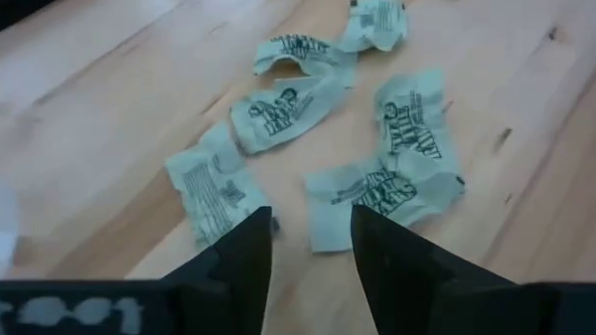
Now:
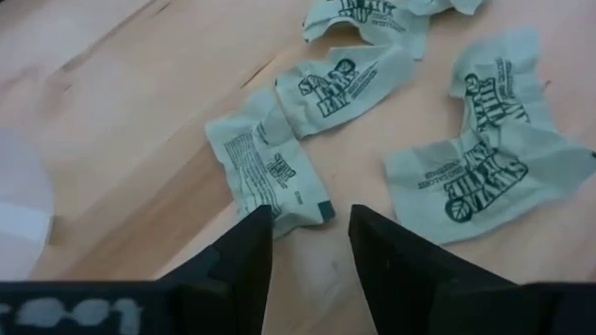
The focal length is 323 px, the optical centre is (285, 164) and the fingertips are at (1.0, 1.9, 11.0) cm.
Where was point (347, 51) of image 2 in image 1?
[290, 81]
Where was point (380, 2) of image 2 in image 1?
[316, 42]
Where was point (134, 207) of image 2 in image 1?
[97, 227]
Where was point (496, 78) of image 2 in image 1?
[409, 106]
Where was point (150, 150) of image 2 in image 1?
[112, 177]
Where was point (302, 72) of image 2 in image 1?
[252, 99]
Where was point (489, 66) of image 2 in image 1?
[405, 96]
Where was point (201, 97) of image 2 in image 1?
[162, 129]
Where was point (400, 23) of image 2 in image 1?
[333, 58]
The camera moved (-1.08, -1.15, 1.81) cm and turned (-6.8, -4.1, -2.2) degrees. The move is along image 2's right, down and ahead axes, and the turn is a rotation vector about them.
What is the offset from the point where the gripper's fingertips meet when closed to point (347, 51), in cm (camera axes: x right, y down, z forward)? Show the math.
In image 1: (290, 81)
Lens distortion: small
With the camera's turn undone = (290, 81) rotated by (6.8, 4.1, 2.2) degrees = (318, 39)
Disparity in x = 318 - 347 = -29 px
Pixels from centre = 318 - 285 = 33 px
Depth = (focal length × move right - pixels from centre × move ahead) / disparity = (323 × (-1.08) - 33 × 1.81) / (-29) = (-348.84 - 59.73) / (-29) = -408.57 / (-29) = 14.1 cm
Right of the camera = (x - centre x) × depth / focal length = (347 - 285) × 14.1 / 323 = 2.7 cm
Down from the camera = (y - centre y) × depth / focal length = (51 - 164) × 14.1 / 323 = -4.9 cm
Offset = (right, down, depth) - fingertips = (2.7, -4.9, 14.1) - (1.0, 1.9, 11.0) = (1.7, -6.8, 3.1) cm
Is that point where the fingertips would close? no
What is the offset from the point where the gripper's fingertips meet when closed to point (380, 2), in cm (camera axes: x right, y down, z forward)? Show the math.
In image 1: (316, 42)
Lens distortion: small
With the camera's turn undone = (316, 42) rotated by (6.8, 4.1, 2.2) degrees = (348, -4)
Disparity in x = 348 - 380 = -32 px
Pixels from centre = 348 - 285 = 63 px
Depth = (focal length × move right - pixels from centre × move ahead) / disparity = (323 × (-1.08) - 63 × 1.81) / (-32) = (-348.84 - 114.03) / (-32) = -462.87 / (-32) = 14.5 cm
Right of the camera = (x - centre x) × depth / focal length = (380 - 285) × 14.5 / 323 = 4.3 cm
Down from the camera = (y - centre y) × depth / focal length = (2 - 164) × 14.5 / 323 = -7.3 cm
Offset = (right, down, depth) - fingertips = (4.3, -7.3, 14.5) - (1.0, 1.9, 11.0) = (3.3, -9.2, 3.5) cm
Is that point where the fingertips would close? no
